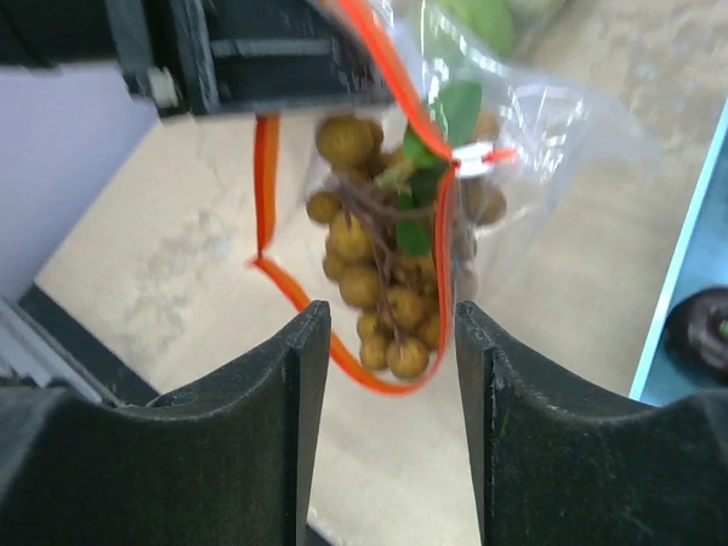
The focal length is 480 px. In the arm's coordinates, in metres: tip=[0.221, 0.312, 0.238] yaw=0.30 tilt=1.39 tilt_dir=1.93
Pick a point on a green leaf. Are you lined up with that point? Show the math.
Green leaf: pixel (414, 242)
Spot straight below the gripper: (502, 423)
Gap right in the image ≈ -0.007 m
Gap up in the image ≈ 0.054 m
Image right, in the arm's axes = (cos(yaw), sin(yaw)) = (cos(0.30), sin(0.30)) = (0.955, 0.296)
Image up, in the arm's axes = (-sin(yaw), cos(yaw)) = (-0.296, 0.955)
Move = gap right * image right + gap up * image up = -0.007 * (0.955, 0.296) + 0.054 * (-0.296, 0.955) = (-0.023, 0.049) m
Goal = tip + move = (0.221, 0.312) + (-0.023, 0.049) = (0.198, 0.361) m
Length of the move = sqrt((-0.023)^2 + 0.049^2) = 0.054 m
Lined up (within 0.02 m)? 0.054 >= 0.02, so no
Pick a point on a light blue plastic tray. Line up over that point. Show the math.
Light blue plastic tray: pixel (721, 249)
Spot straight below the gripper: (502, 423)
Gap right in the image ≈ 0.166 m
Gap up in the image ≈ 0.106 m
Image right, in the arm's axes = (cos(yaw), sin(yaw)) = (cos(0.30), sin(0.30)) = (0.955, 0.296)
Image up, in the arm's axes = (-sin(yaw), cos(yaw)) = (-0.296, 0.955)
Move = gap right * image right + gap up * image up = 0.166 * (0.955, 0.296) + 0.106 * (-0.296, 0.955) = (0.127, 0.150) m
Goal = tip + move = (0.221, 0.312) + (0.127, 0.150) = (0.348, 0.462) m
Length of the move = sqrt(0.127^2 + 0.150^2) = 0.197 m
Already lined up (within 0.02 m)? 0.197 >= 0.02, so no
